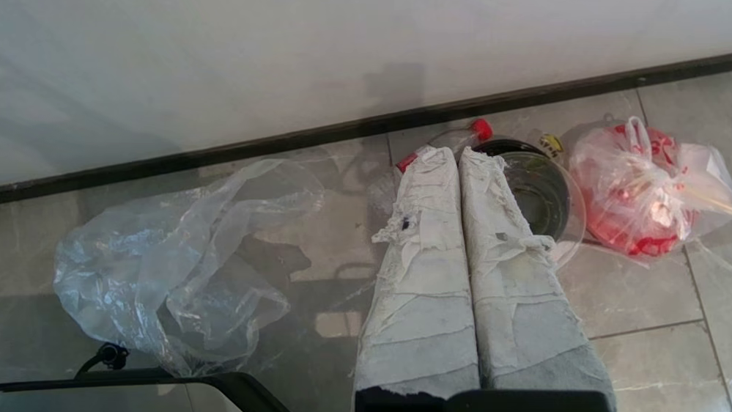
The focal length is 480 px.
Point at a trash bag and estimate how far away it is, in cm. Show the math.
Position in the image: (656, 181)
Edges: (586, 206), (723, 160)
Span in the image = sqrt((723 - 586)^2 + (206 - 160)^2) = 145 px
True span ≈ 18.9 cm
Distance = focal length * true span / span in the image = 480 * 18.9 / 145 = 62.6 cm
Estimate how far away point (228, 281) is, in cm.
51.9
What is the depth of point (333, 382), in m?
0.68
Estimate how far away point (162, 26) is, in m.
0.45
